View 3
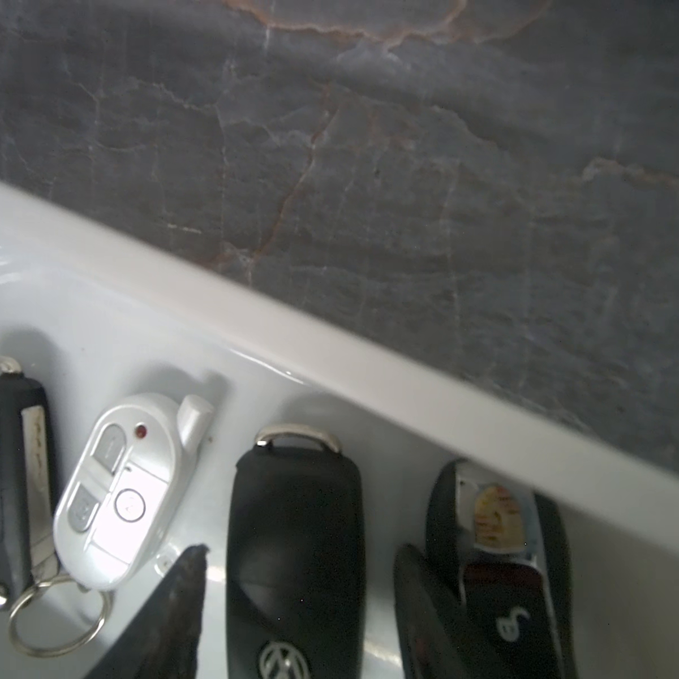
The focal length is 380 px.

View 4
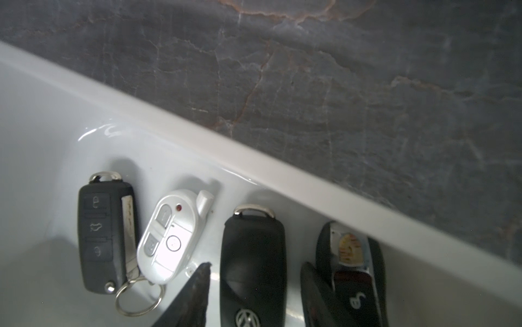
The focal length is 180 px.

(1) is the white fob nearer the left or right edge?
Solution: left
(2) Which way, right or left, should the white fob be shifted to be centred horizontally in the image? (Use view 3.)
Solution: right
